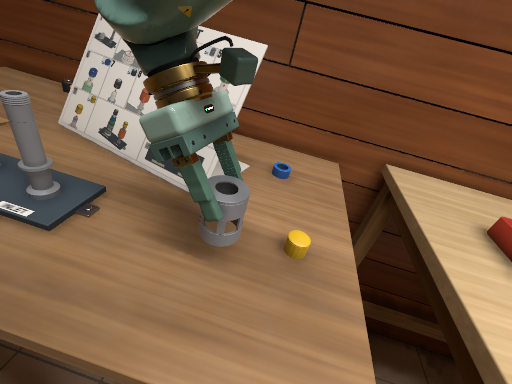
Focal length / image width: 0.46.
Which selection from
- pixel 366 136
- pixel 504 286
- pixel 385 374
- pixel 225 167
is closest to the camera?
pixel 225 167

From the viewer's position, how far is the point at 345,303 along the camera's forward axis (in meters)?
0.345

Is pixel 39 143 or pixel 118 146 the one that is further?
pixel 118 146

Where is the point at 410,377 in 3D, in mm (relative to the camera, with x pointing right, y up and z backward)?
(642, -771, -1023)

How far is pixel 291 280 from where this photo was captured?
1.172 feet

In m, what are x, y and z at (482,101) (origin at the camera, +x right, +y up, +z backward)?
(0.564, 0.225, -0.612)

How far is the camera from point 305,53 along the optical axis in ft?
2.098

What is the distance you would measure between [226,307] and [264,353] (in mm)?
66

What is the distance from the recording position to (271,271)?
363 mm

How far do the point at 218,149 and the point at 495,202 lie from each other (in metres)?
0.775

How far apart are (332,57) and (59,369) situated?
4.145ft

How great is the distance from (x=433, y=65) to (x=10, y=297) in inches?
34.42

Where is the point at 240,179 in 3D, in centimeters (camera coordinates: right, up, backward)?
(-2.1, 1.7, -33.5)

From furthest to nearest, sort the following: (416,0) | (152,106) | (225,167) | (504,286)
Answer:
(416,0), (152,106), (504,286), (225,167)

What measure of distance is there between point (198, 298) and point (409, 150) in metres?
0.699

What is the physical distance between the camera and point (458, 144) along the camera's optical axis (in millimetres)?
673

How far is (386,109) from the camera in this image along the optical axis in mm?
666

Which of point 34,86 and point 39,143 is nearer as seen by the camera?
point 39,143

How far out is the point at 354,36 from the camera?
23.62 inches

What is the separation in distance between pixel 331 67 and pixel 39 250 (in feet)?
2.301

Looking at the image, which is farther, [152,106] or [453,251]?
[152,106]

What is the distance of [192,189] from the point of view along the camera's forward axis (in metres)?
0.270

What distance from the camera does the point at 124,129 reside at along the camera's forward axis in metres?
0.520
